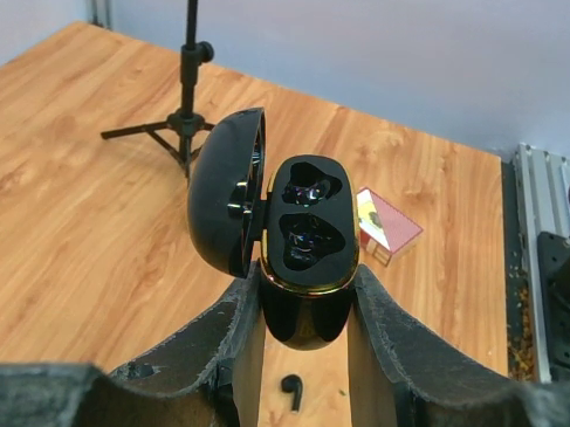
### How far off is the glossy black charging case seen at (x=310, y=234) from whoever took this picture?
around 120 mm

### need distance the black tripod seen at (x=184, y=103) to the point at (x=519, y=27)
around 474 mm

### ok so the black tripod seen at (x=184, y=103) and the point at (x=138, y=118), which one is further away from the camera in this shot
the point at (x=138, y=118)

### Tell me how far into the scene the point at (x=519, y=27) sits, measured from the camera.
around 683 mm

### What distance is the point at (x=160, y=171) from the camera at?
around 609 mm

